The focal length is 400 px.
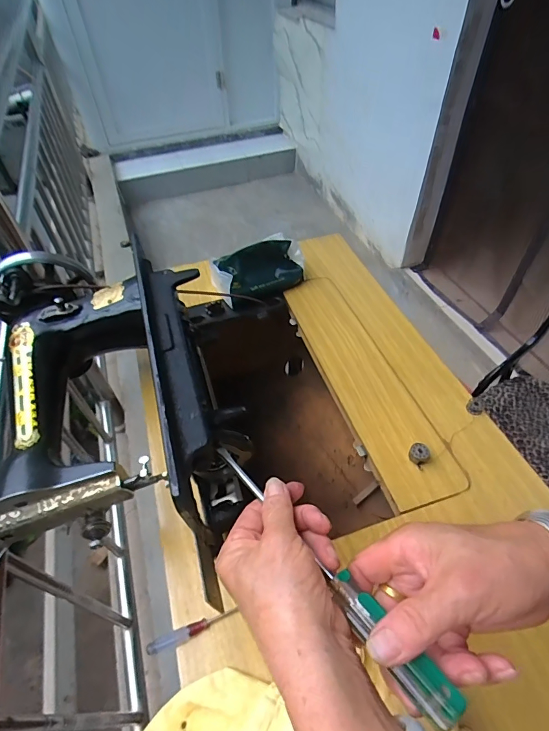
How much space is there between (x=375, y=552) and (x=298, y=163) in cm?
256.9

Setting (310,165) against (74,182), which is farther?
(310,165)

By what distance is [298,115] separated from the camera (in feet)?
8.127

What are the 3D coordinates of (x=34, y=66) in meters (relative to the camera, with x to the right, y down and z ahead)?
(-1.102, -1.373, 1.821)

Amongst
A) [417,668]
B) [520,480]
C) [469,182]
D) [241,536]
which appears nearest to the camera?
[417,668]

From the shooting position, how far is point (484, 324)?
1516 mm

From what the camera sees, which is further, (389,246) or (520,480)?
(389,246)

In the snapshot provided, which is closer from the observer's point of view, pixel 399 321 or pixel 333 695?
pixel 333 695

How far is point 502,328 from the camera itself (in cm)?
151.3

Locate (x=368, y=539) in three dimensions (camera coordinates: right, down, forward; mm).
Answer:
(99, 184, 417)

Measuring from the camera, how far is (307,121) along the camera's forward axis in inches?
93.47

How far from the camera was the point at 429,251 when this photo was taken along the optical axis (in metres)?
1.748

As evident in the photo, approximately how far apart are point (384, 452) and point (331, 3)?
2.426 m

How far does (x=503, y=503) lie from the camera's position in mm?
441

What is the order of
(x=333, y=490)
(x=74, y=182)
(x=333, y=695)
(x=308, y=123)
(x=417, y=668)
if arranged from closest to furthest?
(x=333, y=695) < (x=417, y=668) < (x=333, y=490) < (x=74, y=182) < (x=308, y=123)

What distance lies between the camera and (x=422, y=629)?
214 mm

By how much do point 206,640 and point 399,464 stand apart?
276 millimetres

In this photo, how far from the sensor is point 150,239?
87.35 inches

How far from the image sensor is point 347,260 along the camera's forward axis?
2.444 ft

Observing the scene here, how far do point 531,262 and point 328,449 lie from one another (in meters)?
1.176

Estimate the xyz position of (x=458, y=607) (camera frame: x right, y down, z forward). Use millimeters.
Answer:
(99, 131, 215)

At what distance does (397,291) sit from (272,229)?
795 mm

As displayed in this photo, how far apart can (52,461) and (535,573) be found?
38.7cm
